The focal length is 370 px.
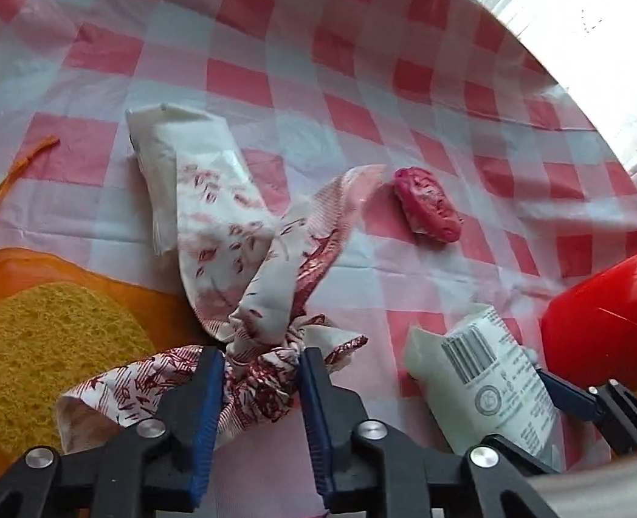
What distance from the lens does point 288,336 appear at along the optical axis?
0.128 metres

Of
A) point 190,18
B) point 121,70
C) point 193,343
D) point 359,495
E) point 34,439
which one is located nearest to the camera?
point 359,495

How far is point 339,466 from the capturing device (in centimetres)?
7.1

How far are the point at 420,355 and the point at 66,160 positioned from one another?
223 millimetres

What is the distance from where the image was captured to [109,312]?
0.128 m

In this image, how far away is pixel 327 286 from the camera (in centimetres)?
21.3

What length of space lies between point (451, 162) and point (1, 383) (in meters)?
0.439

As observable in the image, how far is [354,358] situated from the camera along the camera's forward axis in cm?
19.8

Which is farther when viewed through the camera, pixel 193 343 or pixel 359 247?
pixel 359 247

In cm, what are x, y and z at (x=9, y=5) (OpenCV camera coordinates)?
(-19.1, -17.1, 13.7)

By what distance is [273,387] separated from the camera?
0.371 feet

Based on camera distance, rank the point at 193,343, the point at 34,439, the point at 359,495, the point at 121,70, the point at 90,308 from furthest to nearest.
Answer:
the point at 121,70, the point at 193,343, the point at 90,308, the point at 34,439, the point at 359,495

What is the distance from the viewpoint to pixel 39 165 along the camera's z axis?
0.503ft

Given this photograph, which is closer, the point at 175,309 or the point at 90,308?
the point at 90,308

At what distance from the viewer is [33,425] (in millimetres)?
93

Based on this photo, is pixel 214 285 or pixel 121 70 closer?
pixel 214 285

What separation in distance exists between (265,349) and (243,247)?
0.146 feet

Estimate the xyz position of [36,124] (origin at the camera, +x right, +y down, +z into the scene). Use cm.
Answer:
(-16.0, -8.0, 16.2)

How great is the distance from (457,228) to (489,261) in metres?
0.069

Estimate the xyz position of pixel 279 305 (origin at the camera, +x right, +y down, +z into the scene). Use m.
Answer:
(-0.013, 0.016, 0.126)

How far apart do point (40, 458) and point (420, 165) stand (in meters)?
0.366

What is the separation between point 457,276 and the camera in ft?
0.950

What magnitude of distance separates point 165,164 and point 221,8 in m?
0.236
